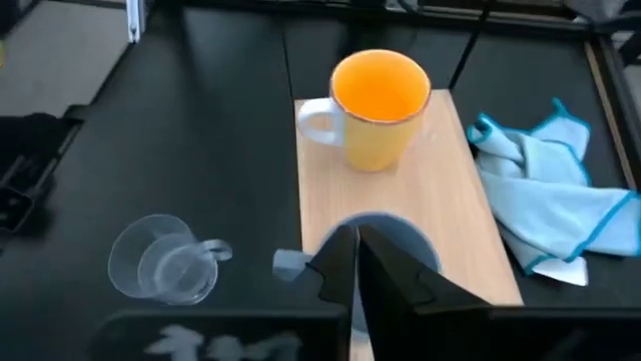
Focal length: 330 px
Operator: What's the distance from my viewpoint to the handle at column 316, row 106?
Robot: 11.7 inches
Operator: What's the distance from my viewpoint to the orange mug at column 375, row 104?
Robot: 12.7 inches
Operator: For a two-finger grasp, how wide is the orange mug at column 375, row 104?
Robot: 3.4 inches
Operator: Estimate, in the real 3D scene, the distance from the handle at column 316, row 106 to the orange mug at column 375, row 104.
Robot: 2.5 inches
